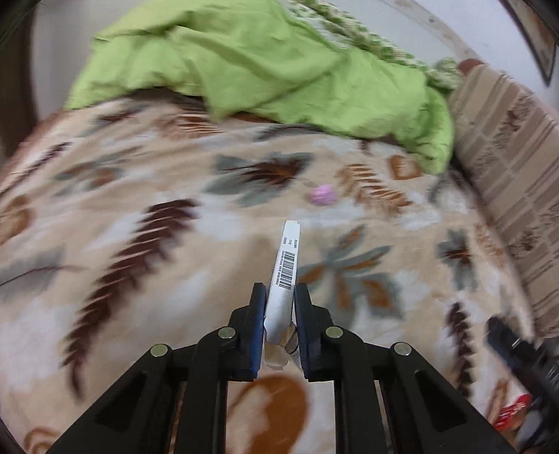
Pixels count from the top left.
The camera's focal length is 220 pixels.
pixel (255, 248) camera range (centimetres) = 22.3
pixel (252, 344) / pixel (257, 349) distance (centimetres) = 0.3
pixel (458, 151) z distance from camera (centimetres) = 50.9
